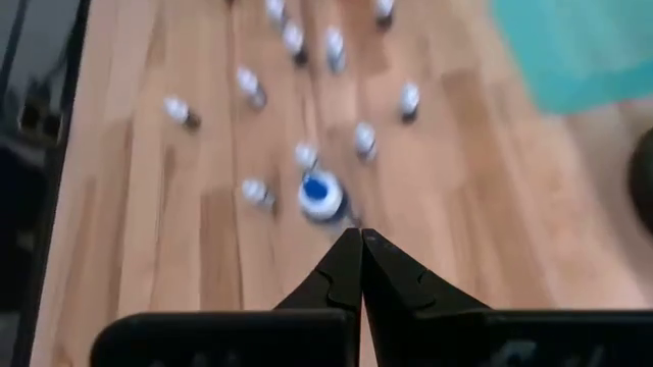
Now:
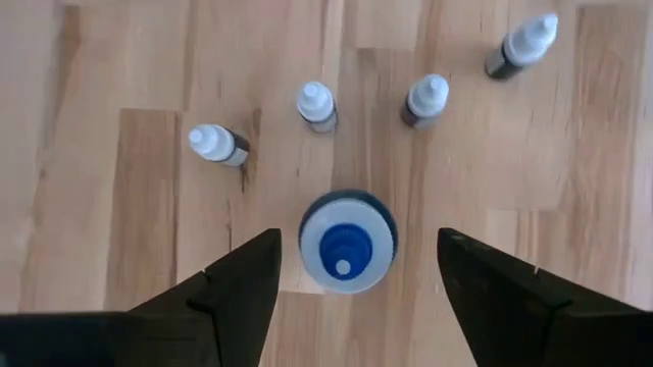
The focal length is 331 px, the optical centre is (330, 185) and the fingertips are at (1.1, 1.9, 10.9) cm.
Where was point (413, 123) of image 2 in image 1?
[364, 159]
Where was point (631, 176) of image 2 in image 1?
[502, 154]
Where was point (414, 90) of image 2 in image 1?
[359, 140]
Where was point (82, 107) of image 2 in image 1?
[178, 201]
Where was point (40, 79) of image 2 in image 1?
[154, 191]
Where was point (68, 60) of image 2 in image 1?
[168, 178]
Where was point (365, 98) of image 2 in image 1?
[336, 153]
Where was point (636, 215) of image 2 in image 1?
[513, 175]
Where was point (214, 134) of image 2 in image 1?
[255, 184]
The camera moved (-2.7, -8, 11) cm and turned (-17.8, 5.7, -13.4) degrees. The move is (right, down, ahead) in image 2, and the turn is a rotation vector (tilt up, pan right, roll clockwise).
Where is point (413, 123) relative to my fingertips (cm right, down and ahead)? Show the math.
Match in image 1: (364, 159)
Lens distortion: small
Without the rotation = (364, 159) rotated by (17.8, -5.7, 13.4) degrees = (350, 56)
Disparity in y = 56 − 123 = -67 px
Pixels from centre = 56 − 185 = -129 px
Depth = (focal length × move down − pixels from centre × move ahead) / disparity = (331 × (-8) − (-129) × 11) / (-67) = (-2648 − (-1419)) / (-67) = -1229 / (-67) = 18.3 cm
Right of the camera = (x − centre x) × depth / focal length = (413 − 330) × 18.3 / 331 = 4.6 cm
Down from the camera = (y − centre y) × depth / focal length = (123 − 185) × 18.3 / 331 = -3.4 cm
Offset = (right, down, depth) − fingertips = (4.6, -3.4, 18.3) − (1.1, 1.9, 10.9) = (3.5, -5.3, 7.4) cm
If I closed now, would that point be between the fingertips? no
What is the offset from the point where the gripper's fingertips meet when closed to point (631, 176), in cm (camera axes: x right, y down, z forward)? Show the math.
Match in image 1: (502, 154)
Lens distortion: small
Without the rotation = (502, 154) rotated by (17.8, -5.7, 13.4) degrees = (486, 88)
Disparity in x = 486 − 631 = -145 px
Pixels from centre = 486 − 330 = 156 px
Depth = (focal length × move right − pixels from centre × move ahead) / disparity = (331 × (-2.7) − 156 × 11) / (-145) = (-893.7 − 1716) / (-145) = -2609.7 / (-145) = 18.0 cm
Right of the camera = (x − centre x) × depth / focal length = (631 − 330) × 18.0 / 331 = 16.4 cm
Down from the camera = (y − centre y) × depth / focal length = (176 − 185) × 18.0 / 331 = -0.5 cm
Offset = (right, down, depth) − fingertips = (16.4, -0.5, 18.0) − (1.1, 1.9, 10.9) = (15.3, -2.4, 7.1) cm
If I closed now, would that point be between the fingertips? no
